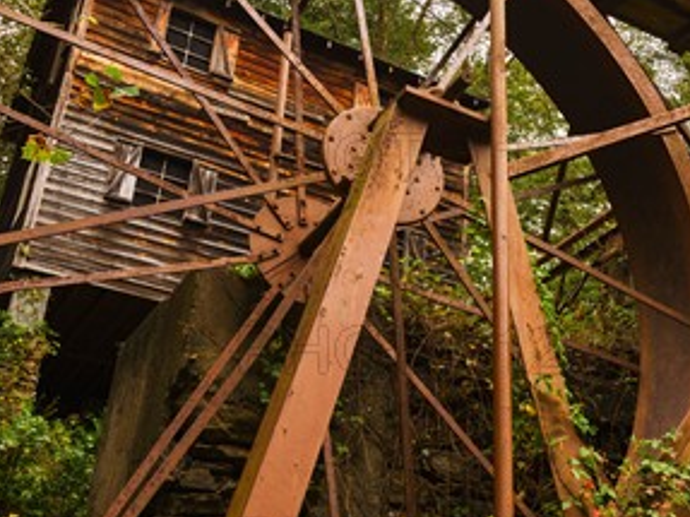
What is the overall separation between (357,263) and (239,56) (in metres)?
8.97

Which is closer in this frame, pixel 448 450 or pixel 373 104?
pixel 373 104

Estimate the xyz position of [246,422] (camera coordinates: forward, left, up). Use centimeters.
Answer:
(476, 44, -74)

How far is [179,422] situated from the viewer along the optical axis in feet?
13.1

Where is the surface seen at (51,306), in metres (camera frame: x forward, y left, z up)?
(10.95, 2.95, -0.48)

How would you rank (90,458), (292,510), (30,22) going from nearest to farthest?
(292,510), (30,22), (90,458)

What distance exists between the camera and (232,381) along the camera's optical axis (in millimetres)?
4133

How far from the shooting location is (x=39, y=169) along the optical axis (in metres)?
11.0

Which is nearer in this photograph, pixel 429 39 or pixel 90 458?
pixel 90 458

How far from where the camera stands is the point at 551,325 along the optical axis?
16.5 feet

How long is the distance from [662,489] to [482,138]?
1488 mm

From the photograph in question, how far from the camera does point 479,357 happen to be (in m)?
5.45

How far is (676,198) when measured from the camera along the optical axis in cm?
489

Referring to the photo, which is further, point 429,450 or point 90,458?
point 90,458

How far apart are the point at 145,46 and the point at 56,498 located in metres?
6.60

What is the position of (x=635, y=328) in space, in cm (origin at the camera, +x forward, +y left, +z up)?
(586, -170, -41)

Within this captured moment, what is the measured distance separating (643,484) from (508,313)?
921 mm

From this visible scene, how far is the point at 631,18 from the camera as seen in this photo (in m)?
5.77

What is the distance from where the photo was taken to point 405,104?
3.79 meters

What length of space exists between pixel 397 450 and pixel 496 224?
7.35ft

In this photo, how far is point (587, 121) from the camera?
16.9 feet

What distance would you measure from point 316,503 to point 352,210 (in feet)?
5.88

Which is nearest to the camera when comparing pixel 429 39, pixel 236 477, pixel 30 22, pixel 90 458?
pixel 30 22
